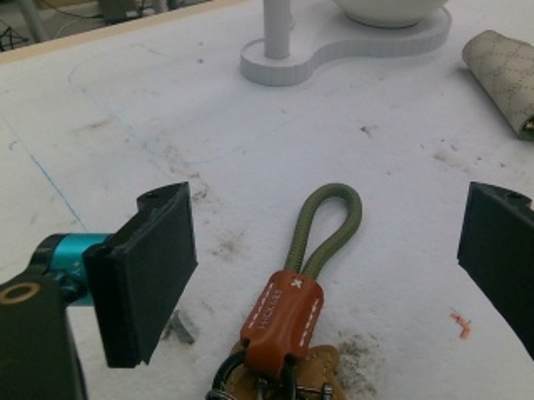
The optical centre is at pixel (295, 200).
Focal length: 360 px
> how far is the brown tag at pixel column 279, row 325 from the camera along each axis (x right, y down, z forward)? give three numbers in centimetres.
[-0.6, 4.5, 12.8]
